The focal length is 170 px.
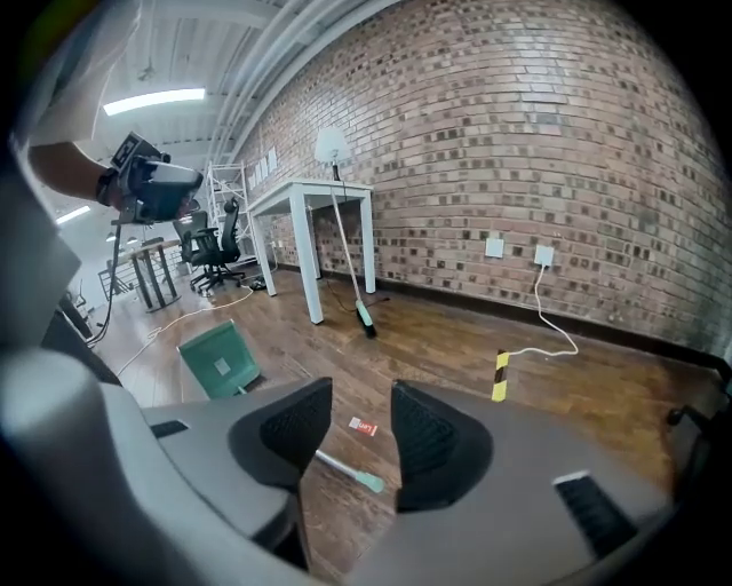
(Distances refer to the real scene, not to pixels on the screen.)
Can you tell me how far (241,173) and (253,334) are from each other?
10.245 ft

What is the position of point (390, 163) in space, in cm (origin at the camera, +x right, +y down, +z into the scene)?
(15.8, -78.4, 90.9)

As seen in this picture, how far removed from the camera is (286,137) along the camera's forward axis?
4.495 feet

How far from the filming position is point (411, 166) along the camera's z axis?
845 millimetres

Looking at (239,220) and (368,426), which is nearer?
(368,426)

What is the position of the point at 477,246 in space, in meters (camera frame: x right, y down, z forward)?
(0.582, -0.226, 0.781)

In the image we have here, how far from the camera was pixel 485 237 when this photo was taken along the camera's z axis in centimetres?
74.1

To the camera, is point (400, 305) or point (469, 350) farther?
point (400, 305)

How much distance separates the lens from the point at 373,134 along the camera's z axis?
2.918 feet

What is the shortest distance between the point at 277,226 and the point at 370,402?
2.31 m

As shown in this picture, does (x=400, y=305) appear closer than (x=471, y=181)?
No

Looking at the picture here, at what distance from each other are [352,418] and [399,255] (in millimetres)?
941

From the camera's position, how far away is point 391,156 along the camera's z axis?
0.89 m

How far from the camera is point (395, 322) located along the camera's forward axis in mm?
887

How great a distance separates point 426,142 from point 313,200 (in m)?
0.73

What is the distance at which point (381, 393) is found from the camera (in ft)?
1.64

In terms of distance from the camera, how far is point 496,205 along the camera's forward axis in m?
0.65

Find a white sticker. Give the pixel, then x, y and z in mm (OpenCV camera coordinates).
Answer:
(223, 366), at (-537, 291, 512)
